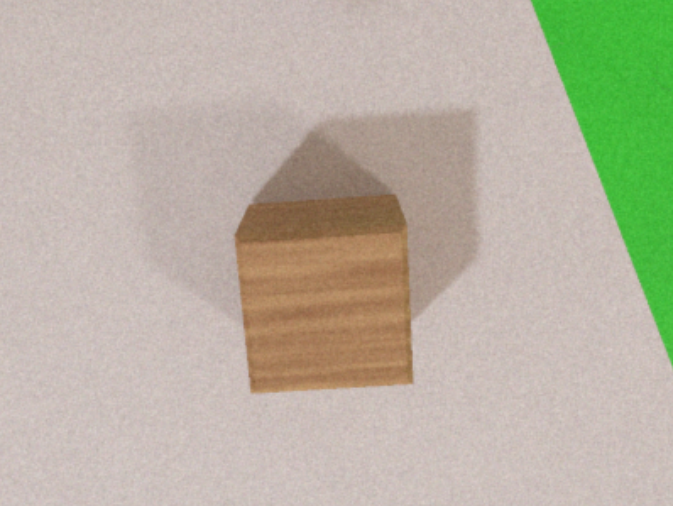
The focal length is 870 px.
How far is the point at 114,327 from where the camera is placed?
0.229 m

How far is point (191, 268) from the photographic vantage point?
0.738 ft

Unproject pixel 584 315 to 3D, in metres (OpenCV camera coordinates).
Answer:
(0.065, 0.017, 0.229)

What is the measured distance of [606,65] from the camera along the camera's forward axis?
213 millimetres

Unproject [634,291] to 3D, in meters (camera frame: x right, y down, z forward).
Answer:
(0.077, 0.010, 0.227)

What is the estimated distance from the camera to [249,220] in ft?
0.656

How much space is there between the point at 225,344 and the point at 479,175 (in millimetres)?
79

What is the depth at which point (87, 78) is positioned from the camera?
213mm

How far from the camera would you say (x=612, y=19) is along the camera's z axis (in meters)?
0.211

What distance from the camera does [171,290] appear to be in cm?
22.7

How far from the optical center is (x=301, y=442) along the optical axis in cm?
23.8
